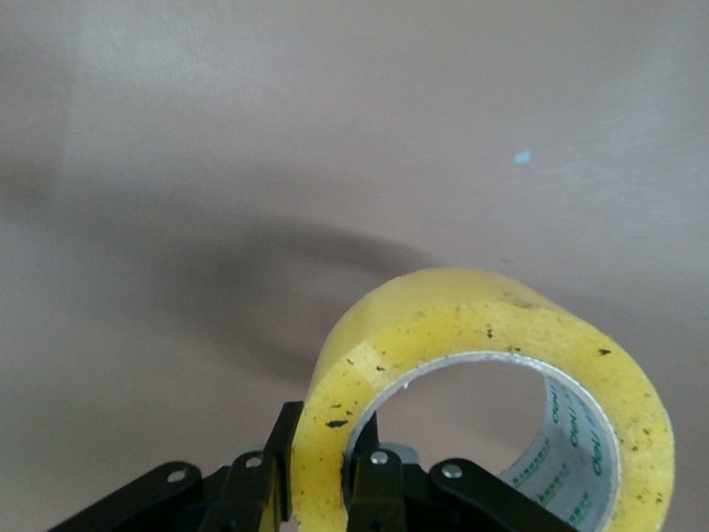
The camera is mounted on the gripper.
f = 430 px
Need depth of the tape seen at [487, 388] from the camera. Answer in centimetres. ~28.5cm
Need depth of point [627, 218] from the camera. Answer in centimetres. ~25.8cm
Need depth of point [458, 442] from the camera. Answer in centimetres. ~29.4cm
